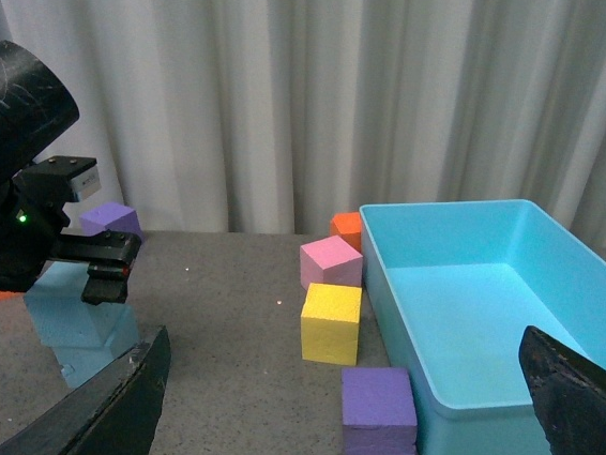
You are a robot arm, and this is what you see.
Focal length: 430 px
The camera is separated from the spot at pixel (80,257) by 32.7 cm.
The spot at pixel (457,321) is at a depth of 50.7 cm.
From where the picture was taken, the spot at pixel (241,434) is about 37.8 cm away.
